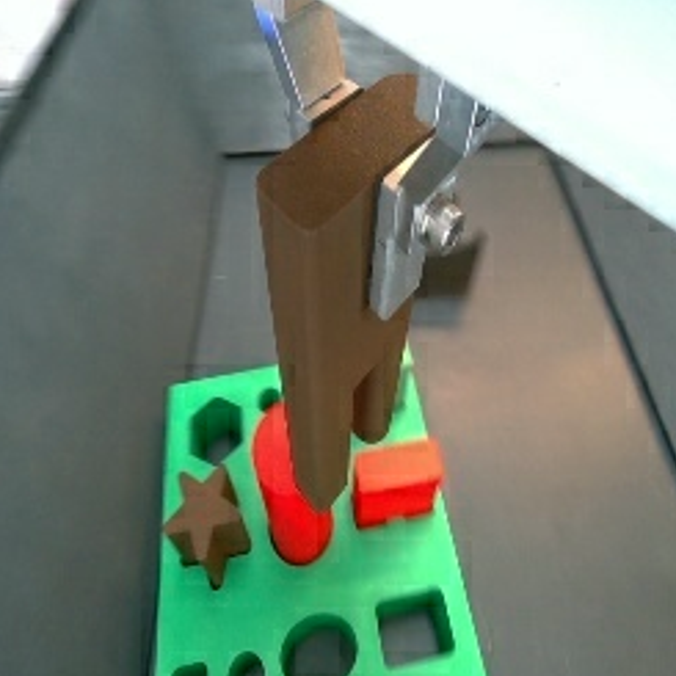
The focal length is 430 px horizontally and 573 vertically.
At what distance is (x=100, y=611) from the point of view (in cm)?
32.7

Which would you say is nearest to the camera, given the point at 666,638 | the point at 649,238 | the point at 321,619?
the point at 321,619

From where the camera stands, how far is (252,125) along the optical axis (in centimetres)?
64.5

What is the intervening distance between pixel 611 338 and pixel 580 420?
10.2cm

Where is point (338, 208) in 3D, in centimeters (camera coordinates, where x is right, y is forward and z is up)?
(0.0, 12.3, 2.7)

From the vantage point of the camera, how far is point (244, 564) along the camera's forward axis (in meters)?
0.335

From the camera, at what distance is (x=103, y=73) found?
1.672 feet

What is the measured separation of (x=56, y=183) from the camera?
417 mm

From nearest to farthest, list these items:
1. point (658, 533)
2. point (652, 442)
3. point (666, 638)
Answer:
point (666, 638)
point (658, 533)
point (652, 442)

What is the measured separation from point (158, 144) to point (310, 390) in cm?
47.8

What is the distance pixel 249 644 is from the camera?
12.16 inches

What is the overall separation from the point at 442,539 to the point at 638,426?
0.252 meters

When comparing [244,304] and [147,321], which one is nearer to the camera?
[147,321]

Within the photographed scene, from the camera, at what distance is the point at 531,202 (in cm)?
60.5

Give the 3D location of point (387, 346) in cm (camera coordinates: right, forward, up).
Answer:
(2.2, 19.5, -0.3)

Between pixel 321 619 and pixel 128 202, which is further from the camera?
pixel 128 202

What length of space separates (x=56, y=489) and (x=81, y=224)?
0.200 meters

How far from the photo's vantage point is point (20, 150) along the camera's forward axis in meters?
0.397

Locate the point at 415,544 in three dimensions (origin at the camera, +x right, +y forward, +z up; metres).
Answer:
(0.061, 0.341, -0.123)

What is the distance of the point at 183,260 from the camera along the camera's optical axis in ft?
1.692

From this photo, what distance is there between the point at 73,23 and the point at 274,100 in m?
0.259

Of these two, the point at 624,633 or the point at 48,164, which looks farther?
the point at 48,164

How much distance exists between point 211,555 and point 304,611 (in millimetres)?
77
